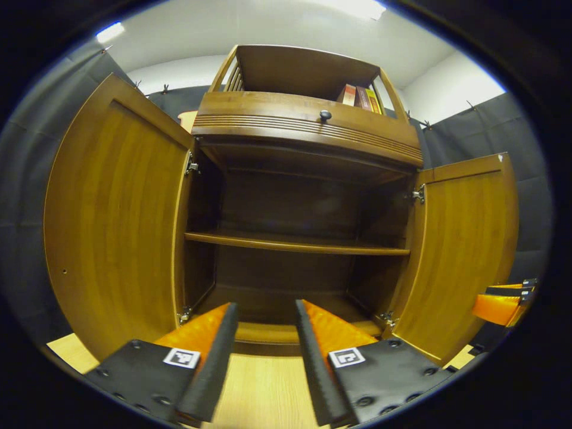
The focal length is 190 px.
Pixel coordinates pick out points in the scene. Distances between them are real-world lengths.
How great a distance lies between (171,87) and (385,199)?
61.07 inches

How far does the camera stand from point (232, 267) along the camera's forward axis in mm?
704

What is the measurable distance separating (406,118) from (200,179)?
0.63 metres

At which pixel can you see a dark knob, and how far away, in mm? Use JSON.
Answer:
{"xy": [325, 115], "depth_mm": 364}

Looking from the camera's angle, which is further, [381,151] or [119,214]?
[381,151]

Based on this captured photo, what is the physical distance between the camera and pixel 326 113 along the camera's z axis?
1.194 ft

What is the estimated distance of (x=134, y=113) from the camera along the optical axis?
15.4cm

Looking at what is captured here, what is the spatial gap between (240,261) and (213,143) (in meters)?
0.52

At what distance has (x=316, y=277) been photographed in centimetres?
77.4

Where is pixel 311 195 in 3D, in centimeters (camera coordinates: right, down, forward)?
(10.4, -8.7, 74.8)

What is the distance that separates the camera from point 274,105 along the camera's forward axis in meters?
0.38

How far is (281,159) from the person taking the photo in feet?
1.68

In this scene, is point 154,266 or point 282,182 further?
point 282,182

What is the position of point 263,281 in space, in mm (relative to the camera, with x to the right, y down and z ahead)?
(-87, 313, 735)

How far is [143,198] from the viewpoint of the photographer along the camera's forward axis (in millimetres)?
222

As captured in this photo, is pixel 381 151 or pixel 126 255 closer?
pixel 126 255

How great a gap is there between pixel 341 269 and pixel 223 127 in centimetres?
74.9

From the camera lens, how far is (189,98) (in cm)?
88.9

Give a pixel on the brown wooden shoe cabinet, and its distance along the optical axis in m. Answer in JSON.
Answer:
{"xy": [294, 203], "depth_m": 0.735}
